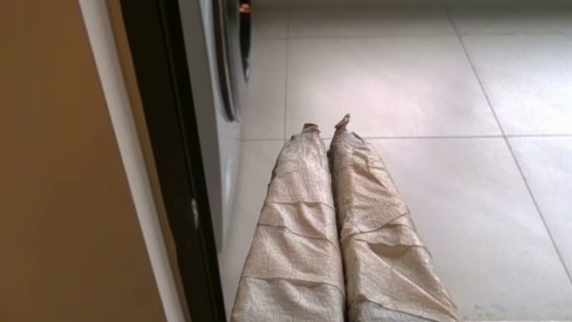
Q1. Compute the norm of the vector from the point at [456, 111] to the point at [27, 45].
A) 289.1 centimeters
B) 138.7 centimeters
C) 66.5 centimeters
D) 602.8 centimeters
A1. B

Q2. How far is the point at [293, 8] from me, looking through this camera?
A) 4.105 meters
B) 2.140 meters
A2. B

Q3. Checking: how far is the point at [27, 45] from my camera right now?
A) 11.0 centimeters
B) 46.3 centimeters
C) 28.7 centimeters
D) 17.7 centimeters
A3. B

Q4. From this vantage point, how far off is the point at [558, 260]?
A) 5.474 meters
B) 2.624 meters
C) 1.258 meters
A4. C

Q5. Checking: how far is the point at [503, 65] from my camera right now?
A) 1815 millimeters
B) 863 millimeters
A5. A

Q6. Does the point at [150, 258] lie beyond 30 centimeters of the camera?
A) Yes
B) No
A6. A

